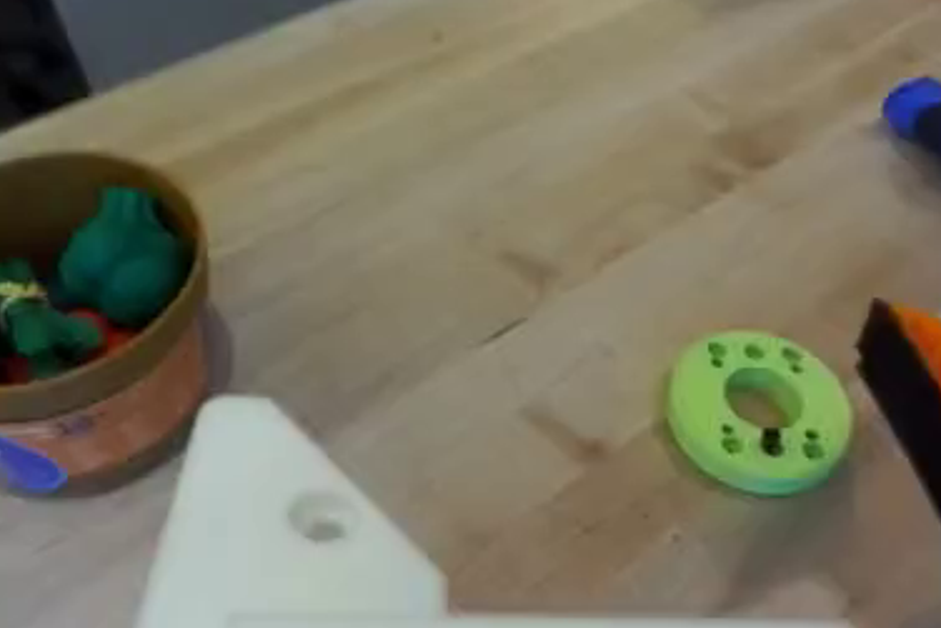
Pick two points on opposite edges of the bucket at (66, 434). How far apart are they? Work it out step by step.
Actual span ≈ 15.7 cm
Opposite edges: (35, 156), (35, 494)
Span in pixels = 494 - 156 = 338 px
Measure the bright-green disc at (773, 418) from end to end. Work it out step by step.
Actual span ≈ 8.6 cm
Opposite edges: (671, 384), (846, 442)
Span in pixels = sqrt((846 - 671)^2 + (442 - 384)^2) = 184 px
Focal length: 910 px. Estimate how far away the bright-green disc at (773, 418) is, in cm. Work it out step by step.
Depth = focal length * actual span / span in pixels = 910 * 8.6 / 184 = 42.5 cm
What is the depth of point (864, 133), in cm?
62.0
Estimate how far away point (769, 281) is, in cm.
52.9
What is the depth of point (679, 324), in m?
0.51
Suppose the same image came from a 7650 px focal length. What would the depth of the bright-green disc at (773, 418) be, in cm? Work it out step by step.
Depth = focal length * actual span / span in pixels = 7650 * 8.6 / 184 = 357.6 cm
